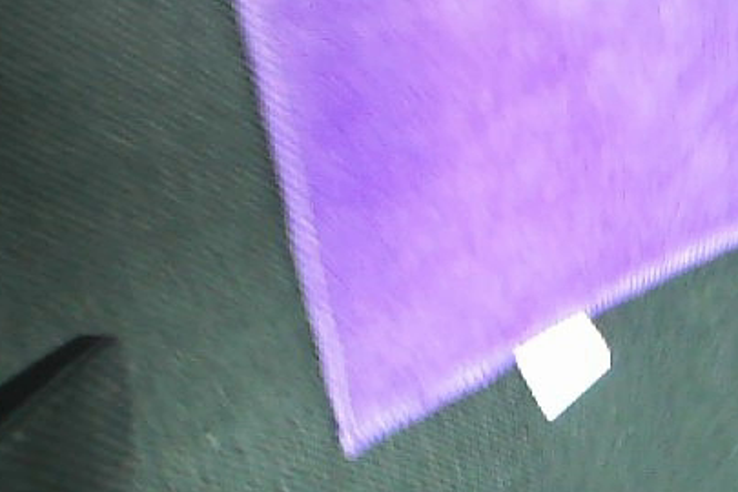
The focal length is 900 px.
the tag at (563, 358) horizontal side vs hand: right
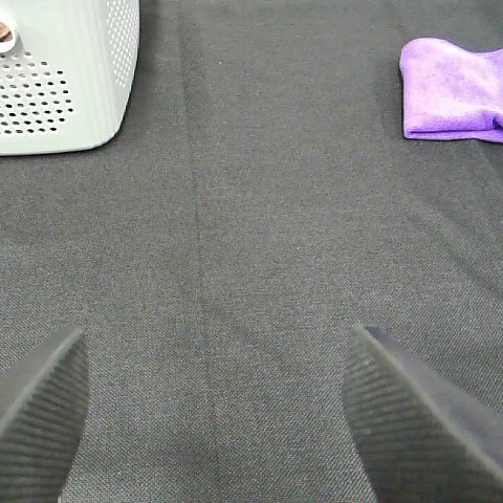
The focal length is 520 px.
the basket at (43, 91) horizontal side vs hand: left
